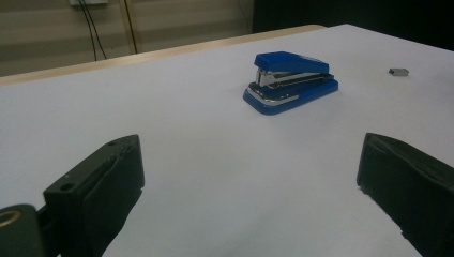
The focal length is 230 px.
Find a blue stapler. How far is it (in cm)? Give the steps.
Location: (296, 79)
Edge pixels: (245, 92), (324, 63)
Apparent size = sqrt((324 - 245)^2 + (92 - 63)^2) = 84 px
Real size ≈ 11.0 cm
Distance from the camera = focal length * real size / apparent size = 230 * 11.0 / 84 = 30.1 cm
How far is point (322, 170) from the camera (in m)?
0.207
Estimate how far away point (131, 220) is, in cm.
16.7
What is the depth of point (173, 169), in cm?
20.5
